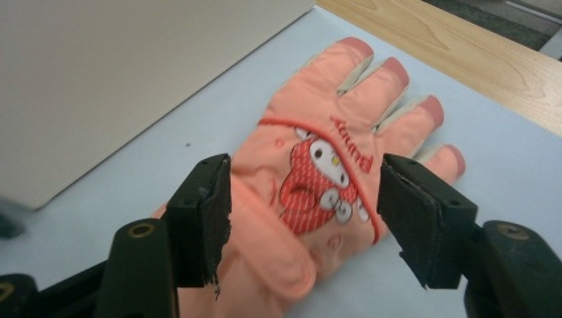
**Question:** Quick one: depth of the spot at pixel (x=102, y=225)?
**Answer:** Close to 184 mm.

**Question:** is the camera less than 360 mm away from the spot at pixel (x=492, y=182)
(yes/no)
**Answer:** Yes.

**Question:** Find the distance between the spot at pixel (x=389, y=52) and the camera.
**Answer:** It's about 240 mm away.

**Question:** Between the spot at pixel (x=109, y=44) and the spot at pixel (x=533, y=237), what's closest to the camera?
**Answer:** The spot at pixel (x=533, y=237).

